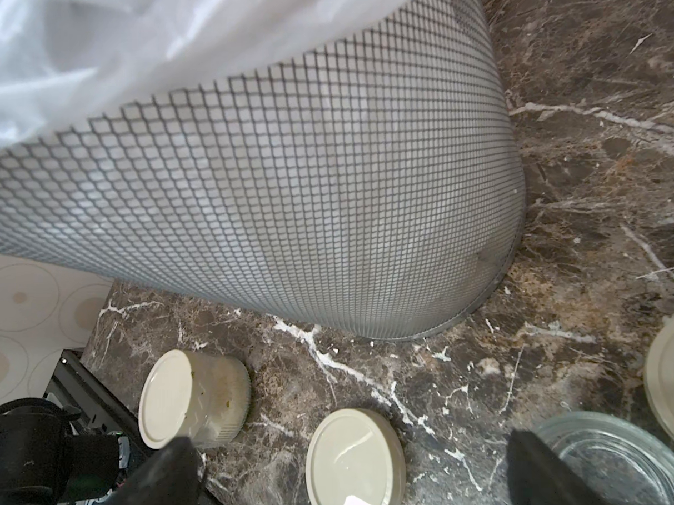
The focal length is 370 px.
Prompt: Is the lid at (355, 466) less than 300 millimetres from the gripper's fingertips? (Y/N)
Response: Y

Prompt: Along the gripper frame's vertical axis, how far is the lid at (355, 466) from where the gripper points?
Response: down 175 millimetres

